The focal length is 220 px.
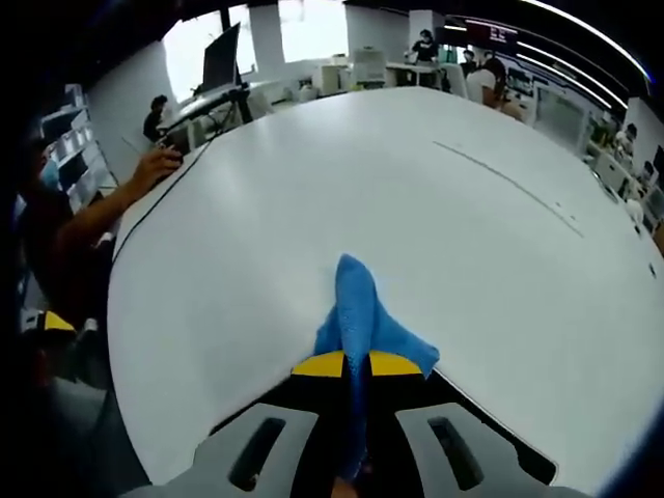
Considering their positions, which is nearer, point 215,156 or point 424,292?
point 424,292

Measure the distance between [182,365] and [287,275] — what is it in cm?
12.5

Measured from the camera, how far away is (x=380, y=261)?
178mm

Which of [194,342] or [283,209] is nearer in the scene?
[194,342]

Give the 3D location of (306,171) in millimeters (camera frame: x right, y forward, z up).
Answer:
(-52, 275, 110)

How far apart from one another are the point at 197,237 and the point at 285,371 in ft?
0.621

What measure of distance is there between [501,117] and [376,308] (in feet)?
2.748

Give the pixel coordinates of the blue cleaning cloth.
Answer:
(365, 316)

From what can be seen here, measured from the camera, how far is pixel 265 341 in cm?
14.2

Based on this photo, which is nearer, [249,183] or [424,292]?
[424,292]

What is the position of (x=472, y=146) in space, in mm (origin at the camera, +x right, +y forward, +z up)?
(233, 318, 197)

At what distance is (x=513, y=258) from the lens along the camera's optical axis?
168 millimetres

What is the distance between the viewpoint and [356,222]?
0.208m

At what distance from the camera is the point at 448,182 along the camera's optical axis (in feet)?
0.804

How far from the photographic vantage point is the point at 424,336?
0.449ft

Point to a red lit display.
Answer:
[491, 33]

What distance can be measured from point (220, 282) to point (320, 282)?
0.094 meters

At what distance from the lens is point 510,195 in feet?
0.751

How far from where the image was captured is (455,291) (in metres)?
0.156
